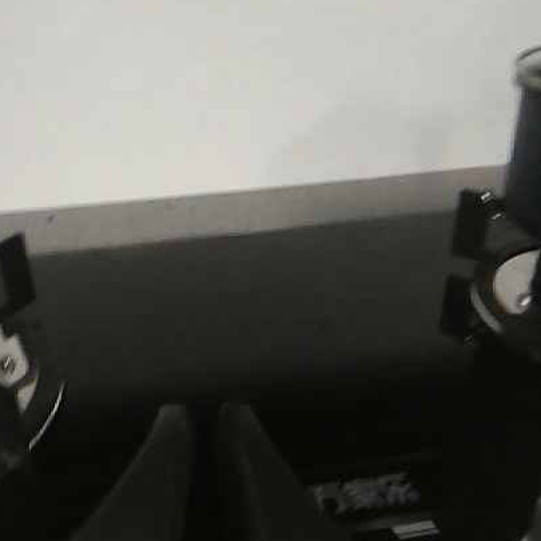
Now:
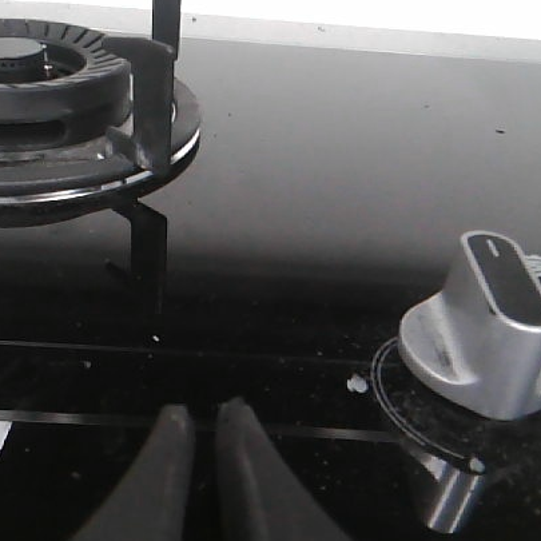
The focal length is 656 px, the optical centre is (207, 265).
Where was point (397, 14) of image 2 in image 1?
[234, 179]
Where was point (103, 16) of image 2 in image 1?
out of view
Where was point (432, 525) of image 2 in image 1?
out of view
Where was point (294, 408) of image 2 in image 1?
out of view
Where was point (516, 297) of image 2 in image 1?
out of view
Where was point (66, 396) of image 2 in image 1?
out of view
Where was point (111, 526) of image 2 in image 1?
on the gripper
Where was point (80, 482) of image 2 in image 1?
out of view
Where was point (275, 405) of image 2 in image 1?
out of view
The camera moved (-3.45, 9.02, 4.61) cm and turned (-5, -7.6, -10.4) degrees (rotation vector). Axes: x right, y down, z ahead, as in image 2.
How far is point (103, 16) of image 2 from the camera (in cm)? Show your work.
Same point in image 1: out of view, so can't triangulate
Depth by eye ~ 53.1 cm
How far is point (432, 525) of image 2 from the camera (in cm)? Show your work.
Same point in image 1: out of view, so can't triangulate
Depth by eye ~ 15.1 cm
